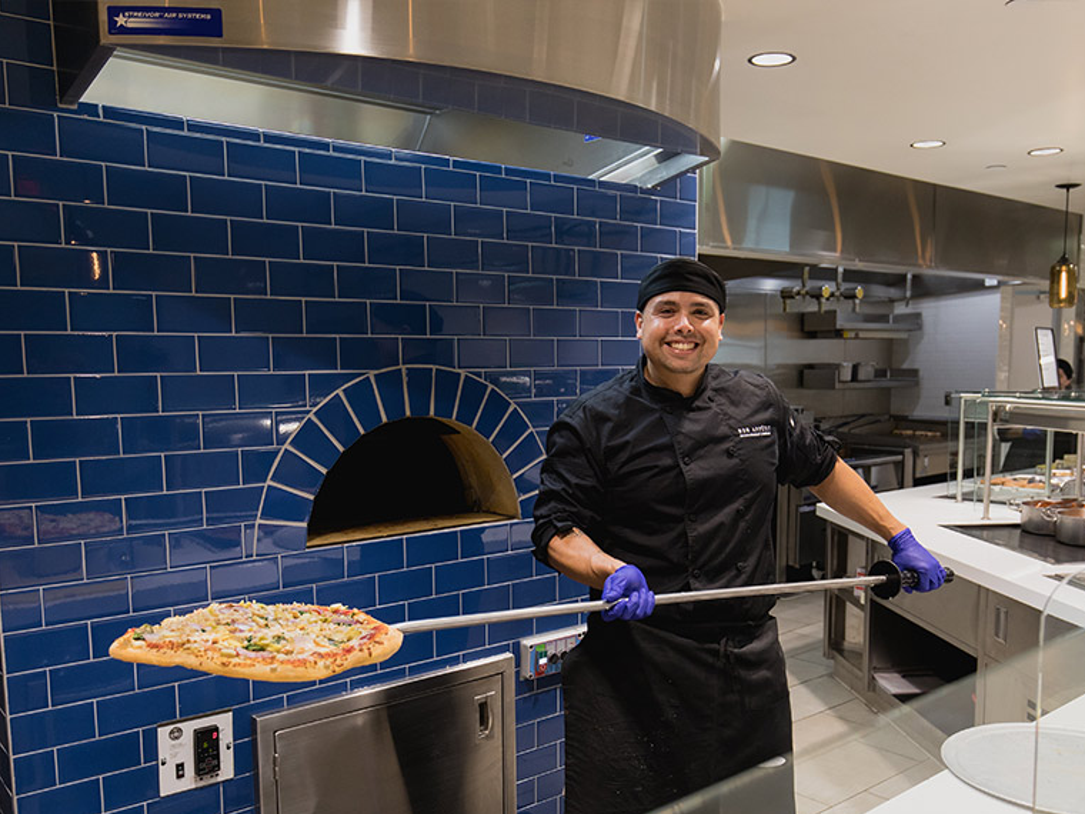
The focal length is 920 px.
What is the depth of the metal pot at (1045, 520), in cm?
385.0
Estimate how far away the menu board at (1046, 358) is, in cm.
514.5
